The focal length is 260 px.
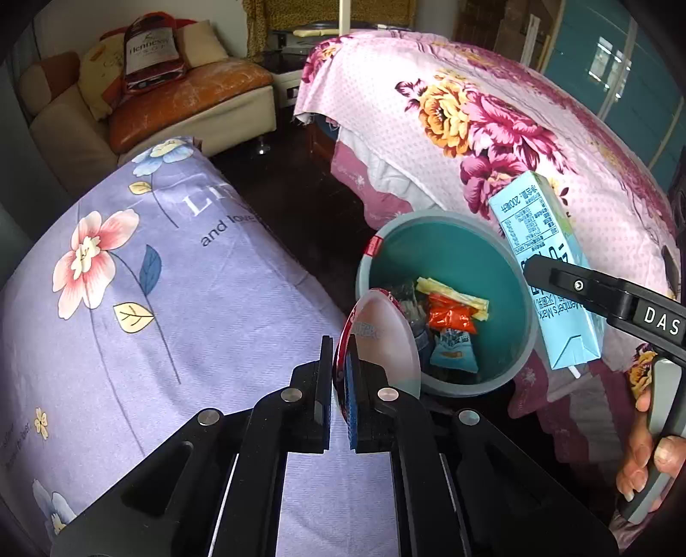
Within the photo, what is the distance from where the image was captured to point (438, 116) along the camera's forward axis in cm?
33.6

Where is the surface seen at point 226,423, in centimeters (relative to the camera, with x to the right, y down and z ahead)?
(-3.3, 4.4, 6.7)

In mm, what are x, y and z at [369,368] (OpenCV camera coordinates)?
(13, 34, 94)

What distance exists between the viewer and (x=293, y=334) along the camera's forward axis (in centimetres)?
18.7

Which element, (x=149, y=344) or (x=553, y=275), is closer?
(x=553, y=275)

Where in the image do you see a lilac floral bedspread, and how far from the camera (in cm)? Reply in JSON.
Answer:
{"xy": [129, 300], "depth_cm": 19.2}

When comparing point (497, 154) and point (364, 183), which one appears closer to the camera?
point (497, 154)

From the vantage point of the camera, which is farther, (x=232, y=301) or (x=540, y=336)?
(x=540, y=336)

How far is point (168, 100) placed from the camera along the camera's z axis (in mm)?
617

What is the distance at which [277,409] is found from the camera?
7.2cm

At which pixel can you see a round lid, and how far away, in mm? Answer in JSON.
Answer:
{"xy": [382, 338], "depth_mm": 128}

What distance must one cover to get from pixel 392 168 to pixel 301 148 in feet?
2.642

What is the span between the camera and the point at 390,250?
0.331m

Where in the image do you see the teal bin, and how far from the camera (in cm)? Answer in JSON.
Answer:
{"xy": [445, 385], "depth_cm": 21.9}

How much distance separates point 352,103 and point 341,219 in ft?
1.602

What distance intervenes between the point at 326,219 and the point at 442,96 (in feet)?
2.106

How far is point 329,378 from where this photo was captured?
91 mm

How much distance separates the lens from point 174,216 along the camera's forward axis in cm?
24.2

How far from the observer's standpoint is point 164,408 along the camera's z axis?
15.2cm

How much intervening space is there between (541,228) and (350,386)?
13.3 centimetres
